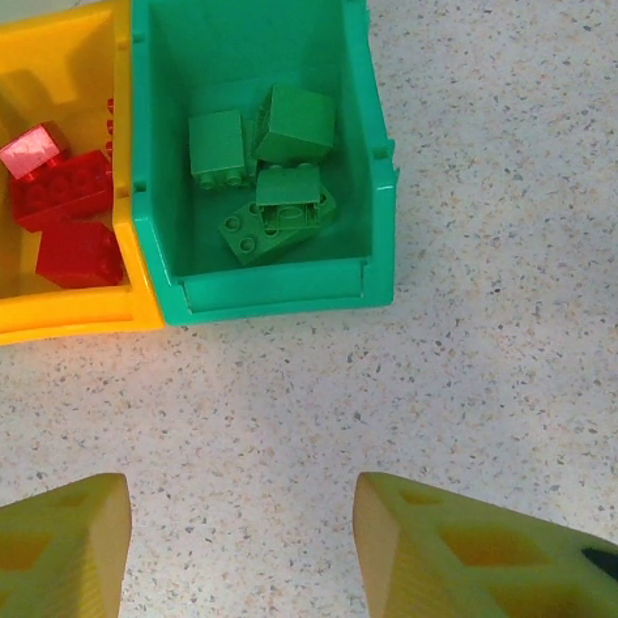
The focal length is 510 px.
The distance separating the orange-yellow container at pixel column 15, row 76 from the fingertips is 32 cm.
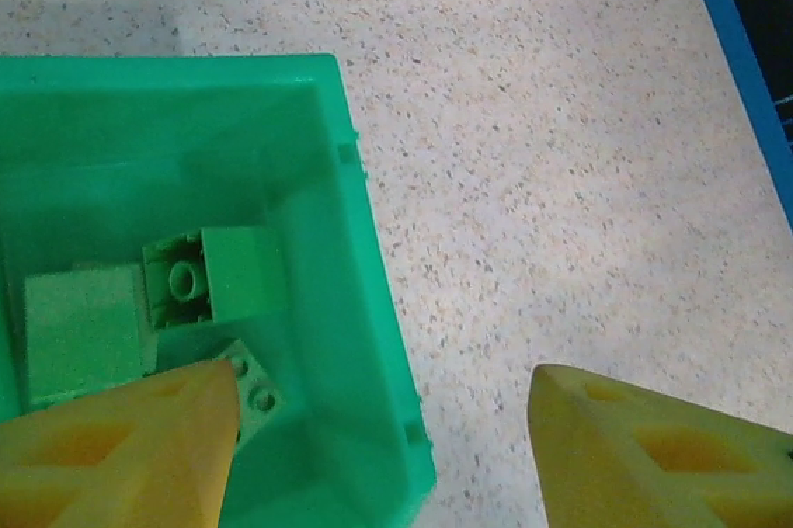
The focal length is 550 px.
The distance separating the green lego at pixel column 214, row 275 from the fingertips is 11 cm.
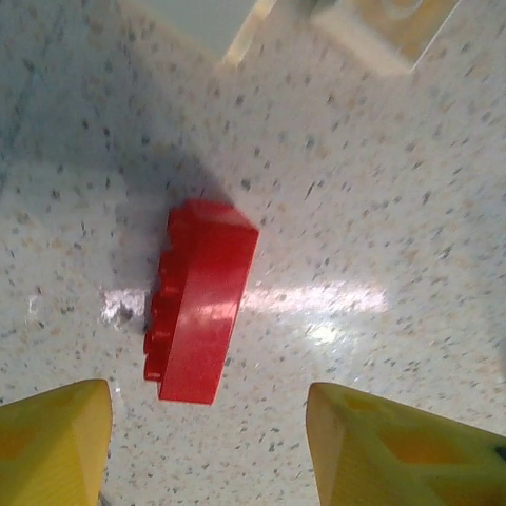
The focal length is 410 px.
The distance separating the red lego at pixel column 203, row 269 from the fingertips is 4 cm.
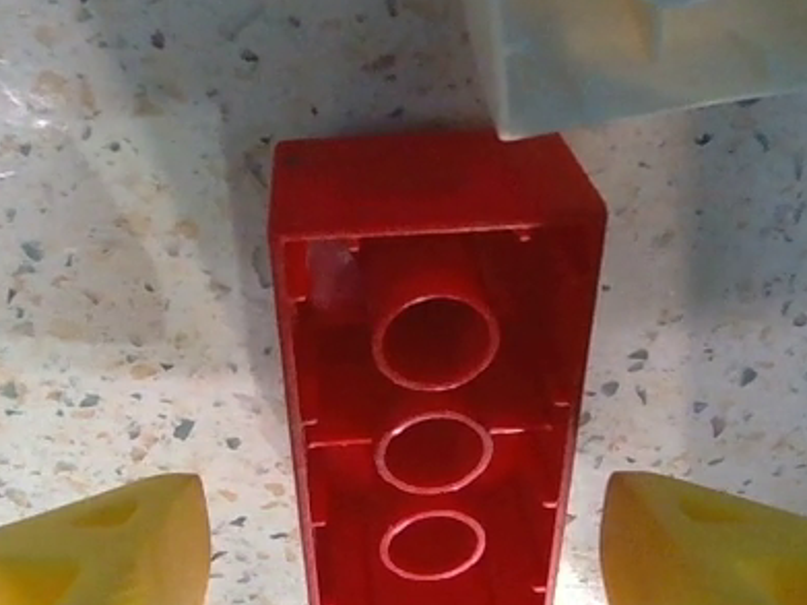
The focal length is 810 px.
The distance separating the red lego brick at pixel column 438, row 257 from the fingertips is 3 cm.
